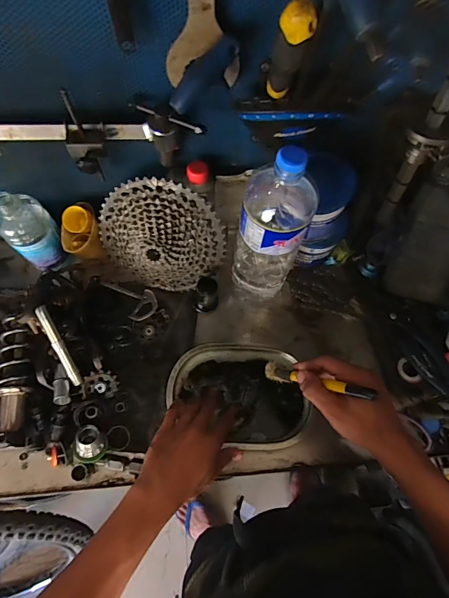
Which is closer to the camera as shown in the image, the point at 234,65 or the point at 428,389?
the point at 234,65

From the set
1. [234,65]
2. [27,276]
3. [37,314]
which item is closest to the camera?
[234,65]

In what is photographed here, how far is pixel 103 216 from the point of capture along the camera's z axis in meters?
0.57

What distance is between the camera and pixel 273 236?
17.33 inches

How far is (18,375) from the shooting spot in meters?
0.56

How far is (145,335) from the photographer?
0.61 meters

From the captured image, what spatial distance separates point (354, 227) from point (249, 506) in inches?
41.35

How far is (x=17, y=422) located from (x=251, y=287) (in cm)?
40.8

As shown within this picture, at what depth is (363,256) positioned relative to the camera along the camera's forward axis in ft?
2.04

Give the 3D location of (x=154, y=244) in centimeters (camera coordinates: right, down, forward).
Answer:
(-10.3, -7.9, 54.1)

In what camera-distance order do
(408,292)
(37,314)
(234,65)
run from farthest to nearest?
1. (408,292)
2. (37,314)
3. (234,65)

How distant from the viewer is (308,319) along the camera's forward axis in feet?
2.10

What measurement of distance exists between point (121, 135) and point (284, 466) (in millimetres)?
502

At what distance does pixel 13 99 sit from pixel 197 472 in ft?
1.59

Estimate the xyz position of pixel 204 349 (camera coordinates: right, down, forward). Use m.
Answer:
(-0.032, 0.081, 0.592)

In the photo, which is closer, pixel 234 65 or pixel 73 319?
pixel 234 65

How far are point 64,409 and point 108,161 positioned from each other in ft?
1.20

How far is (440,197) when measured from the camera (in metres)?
0.49

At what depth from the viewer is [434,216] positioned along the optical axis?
1.631ft

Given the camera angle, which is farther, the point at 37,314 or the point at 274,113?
the point at 37,314

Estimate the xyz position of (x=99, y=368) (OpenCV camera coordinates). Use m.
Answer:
(-0.186, 0.104, 0.551)

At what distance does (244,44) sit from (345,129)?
0.17 meters

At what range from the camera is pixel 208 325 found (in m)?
0.63
